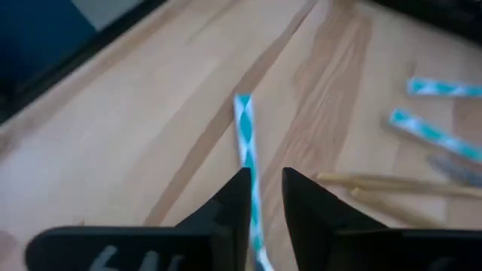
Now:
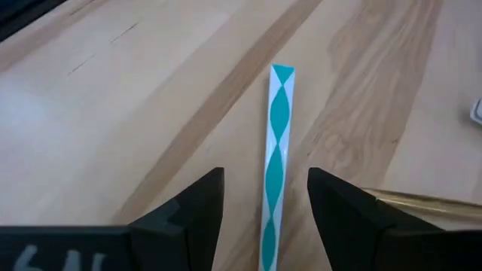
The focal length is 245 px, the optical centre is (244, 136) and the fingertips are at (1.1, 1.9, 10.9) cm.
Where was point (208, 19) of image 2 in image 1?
[200, 68]
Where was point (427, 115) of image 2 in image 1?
[361, 121]
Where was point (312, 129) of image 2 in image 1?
[285, 138]
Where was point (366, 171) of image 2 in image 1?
[324, 161]
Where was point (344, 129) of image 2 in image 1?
[307, 136]
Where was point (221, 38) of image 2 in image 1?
[211, 82]
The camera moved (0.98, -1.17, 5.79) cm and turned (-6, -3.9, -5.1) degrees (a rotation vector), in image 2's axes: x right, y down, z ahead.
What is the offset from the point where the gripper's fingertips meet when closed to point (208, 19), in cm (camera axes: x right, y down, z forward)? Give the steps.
Match in image 1: (200, 68)
Lens distortion: small
With the camera's turn undone = (200, 68) rotated by (6, 3.9, 5.1) degrees = (223, 37)
Shift in y = 37 − 19 = 18 px
Pixels from centre = 37 − 136 = -99 px
Depth = (focal length × move down − pixels from centre × move ahead) / shift = (245 × (-1.17) − (-99) × 5.79) / 18 = (-286.65 − (-573.21)) / 18 = 286.56 / 18 = 15.9 cm
Right of the camera = (x − centre x) × depth / focal length = (208 − 244) × 15.9 / 245 = -2.3 cm
Down from the camera = (y − centre y) × depth / focal length = (19 − 136) × 15.9 / 245 = -7.6 cm
From the fingertips = (right, down, depth) − fingertips = (-2.3, -7.6, 15.9) − (1.1, 1.9, 10.9) = (-3.4, -9.5, 5.0) cm
Between the fingers? no
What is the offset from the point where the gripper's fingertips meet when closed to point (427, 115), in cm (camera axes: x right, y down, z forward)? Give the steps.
Match in image 1: (361, 121)
Lens distortion: small
With the camera's turn undone = (361, 121) rotated by (6, 3.9, 5.1) degrees = (386, 106)
Shift in x = 386 − 427 = -41 px
Pixels from centre = 386 − 244 = 142 px
Depth = (focal length × move right − pixels from centre × move ahead) / shift = (245 × 0.98 − 142 × 5.79) / (-41) = (240.1 − 822.18) / (-41) = -582.08 / (-41) = 14.2 cm
Right of the camera ≈ 10.8 cm
Down from the camera ≈ -1.2 cm
From the fingertips = (right, down, depth) − fingertips = (10.8, -1.2, 14.2) − (1.1, 1.9, 10.9) = (9.7, -3.1, 3.3) cm
Between the fingers? no
